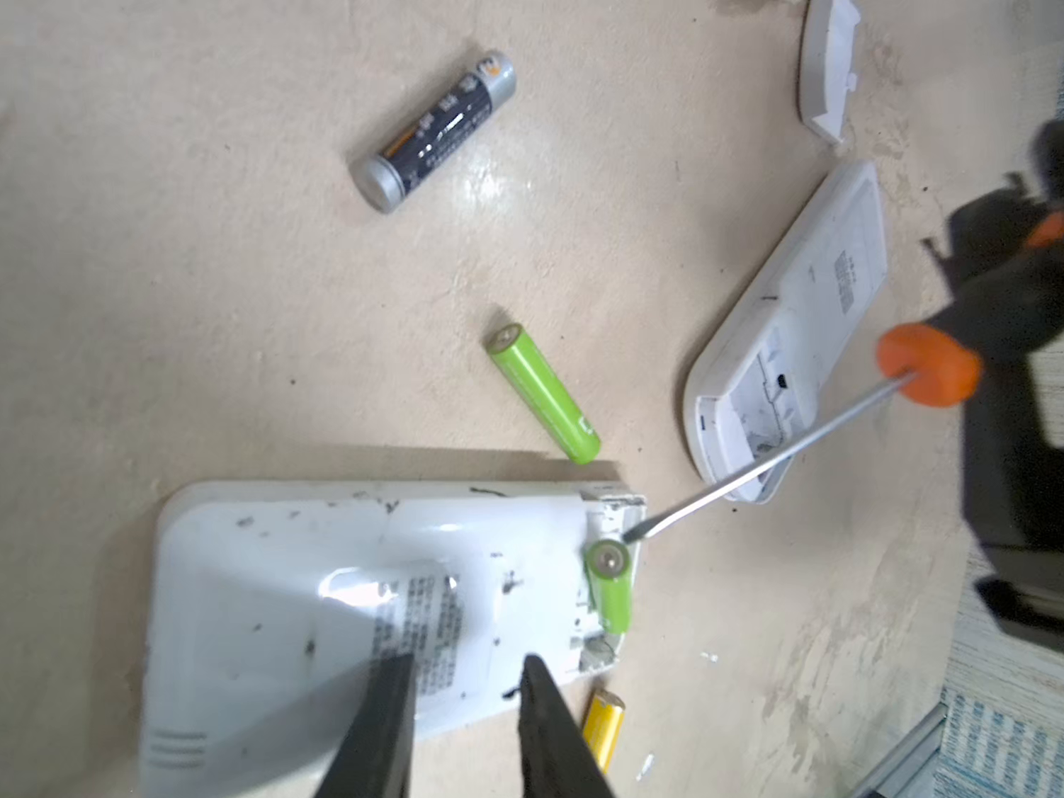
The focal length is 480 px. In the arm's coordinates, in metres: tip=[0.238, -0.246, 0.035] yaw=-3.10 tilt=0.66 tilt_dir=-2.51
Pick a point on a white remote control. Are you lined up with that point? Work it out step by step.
White remote control: at (326, 588)
Where the gripper would land if lowered straight down: (437, 661)
Offset right in the image: about -0.023 m
Offset up in the image: about 0.021 m
Image right, in the arm's axes = (cos(yaw), sin(yaw)) = (cos(-3.10), sin(-3.10)) = (-0.999, -0.042)
Image up, in the arm's axes = (-sin(yaw), cos(yaw)) = (0.042, -0.999)
Move = offset right * image right + offset up * image up = -0.023 * (-0.999, -0.042) + 0.021 * (0.042, -0.999) = (0.024, -0.020) m
Target = tip + move = (0.238, -0.246) + (0.024, -0.020) = (0.262, -0.266) m
Distance to move = sqrt(0.024^2 + (-0.020)^2) = 0.031 m
Lined up (within 0.02 m)? 0.031 >= 0.02, so no
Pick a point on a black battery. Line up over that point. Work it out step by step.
Black battery: at (436, 128)
Where the gripper would land if lowered straight down: (437, 661)
Offset right in the image: about 0.004 m
Offset up in the image: about 0.103 m
Image right, in the arm's axes = (cos(yaw), sin(yaw)) = (cos(-3.10), sin(-3.10)) = (-0.999, -0.042)
Image up, in the arm's axes = (-sin(yaw), cos(yaw)) = (0.042, -0.999)
Move = offset right * image right + offset up * image up = 0.004 * (-0.999, -0.042) + 0.103 * (0.042, -0.999) = (0.000, -0.103) m
Target = tip + move = (0.238, -0.246) + (0.000, -0.103) = (0.238, -0.349) m
Distance to move = sqrt(0.000^2 + (-0.103)^2) = 0.103 m
Already lined up (within 0.02 m)? 0.103 >= 0.02, so no
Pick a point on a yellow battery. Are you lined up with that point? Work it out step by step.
Yellow battery: at (604, 724)
Where the gripper would land if lowered straight down: (437, 661)
Offset right in the image: about 0.069 m
Offset up in the image: about -0.051 m
Image right, in the arm's axes = (cos(yaw), sin(yaw)) = (cos(-3.10), sin(-3.10)) = (-0.999, -0.042)
Image up, in the arm's axes = (-sin(yaw), cos(yaw)) = (0.042, -0.999)
Move = offset right * image right + offset up * image up = 0.069 * (-0.999, -0.042) + (-0.051) * (0.042, -0.999) = (-0.071, 0.048) m
Target = tip + move = (0.238, -0.246) + (-0.071, 0.048) = (0.167, -0.198) m
Distance to move = sqrt((-0.071)^2 + 0.048^2) = 0.086 m
Lined up (within 0.02 m)? 0.086 >= 0.02, so no
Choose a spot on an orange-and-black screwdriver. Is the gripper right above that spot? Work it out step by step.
Orange-and-black screwdriver: at (928, 363)
Where the gripper would land if lowered straight down: (437, 661)
Offset right in the image: about 0.094 m
Offset up in the image: about 0.058 m
Image right, in the arm's axes = (cos(yaw), sin(yaw)) = (cos(-3.10), sin(-3.10)) = (-0.999, -0.042)
Image up, in the arm's axes = (-sin(yaw), cos(yaw)) = (0.042, -0.999)
Move = offset right * image right + offset up * image up = 0.094 * (-0.999, -0.042) + 0.058 * (0.042, -0.999) = (-0.091, -0.062) m
Target = tip + move = (0.238, -0.246) + (-0.091, -0.062) = (0.147, -0.308) m
Distance to move = sqrt((-0.091)^2 + (-0.062)^2) = 0.110 m
Lined up (within 0.02 m)? 0.110 >= 0.02, so no
